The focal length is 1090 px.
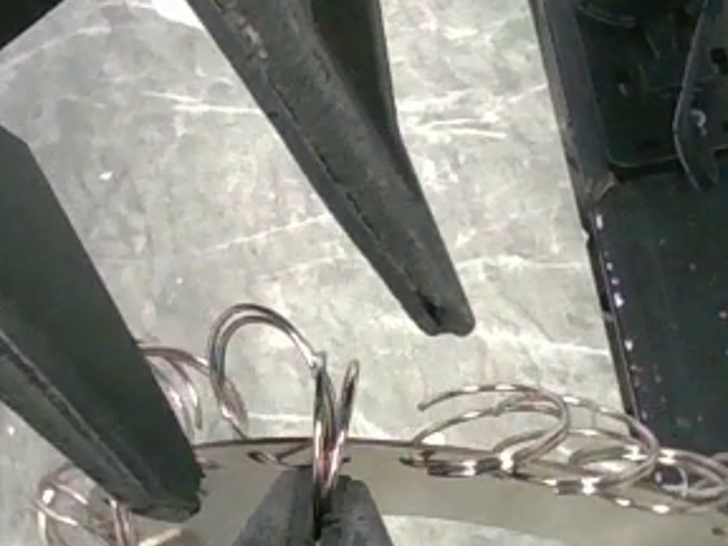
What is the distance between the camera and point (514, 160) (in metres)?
0.48

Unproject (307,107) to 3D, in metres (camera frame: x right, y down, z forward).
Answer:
(-0.006, -0.016, 0.112)

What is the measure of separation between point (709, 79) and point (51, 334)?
1.296ft

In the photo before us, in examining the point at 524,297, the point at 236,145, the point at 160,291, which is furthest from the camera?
the point at 236,145

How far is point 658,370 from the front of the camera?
40.4cm

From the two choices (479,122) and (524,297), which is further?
(479,122)

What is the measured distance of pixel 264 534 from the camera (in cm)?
11.6

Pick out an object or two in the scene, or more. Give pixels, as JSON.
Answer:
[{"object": "keyring", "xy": [491, 481]}]

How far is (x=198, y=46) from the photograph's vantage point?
56.3 centimetres

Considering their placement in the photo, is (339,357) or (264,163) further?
(264,163)

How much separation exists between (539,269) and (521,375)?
0.05 meters

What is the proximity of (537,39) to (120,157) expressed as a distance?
205 millimetres

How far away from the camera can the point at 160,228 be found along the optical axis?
502 millimetres

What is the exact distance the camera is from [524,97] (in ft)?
1.62

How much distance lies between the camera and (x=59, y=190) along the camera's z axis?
0.53 m

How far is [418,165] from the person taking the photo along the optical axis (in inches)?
19.20

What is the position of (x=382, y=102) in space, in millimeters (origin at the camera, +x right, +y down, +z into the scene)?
(2, -19, 128)

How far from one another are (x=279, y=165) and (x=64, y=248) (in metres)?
0.37
